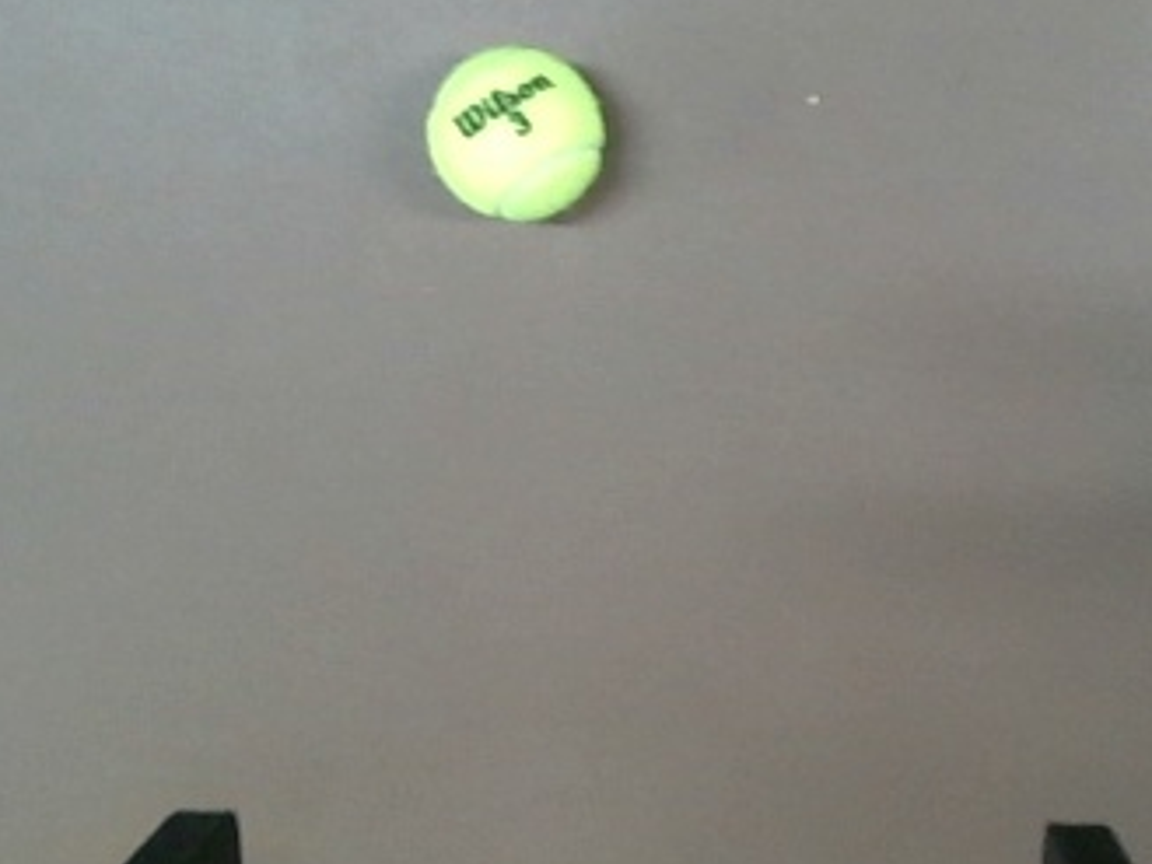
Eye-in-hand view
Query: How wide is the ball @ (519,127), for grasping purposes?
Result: 69 mm.
